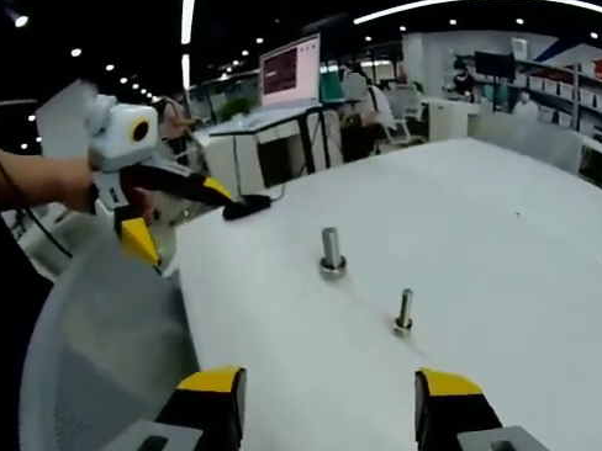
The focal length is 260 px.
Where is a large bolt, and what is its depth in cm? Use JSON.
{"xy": [332, 263], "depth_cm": 33.8}
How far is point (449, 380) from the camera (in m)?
0.081
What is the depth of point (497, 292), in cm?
27.4
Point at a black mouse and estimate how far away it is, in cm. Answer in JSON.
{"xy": [248, 205], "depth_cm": 54.1}
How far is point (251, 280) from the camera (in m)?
0.367
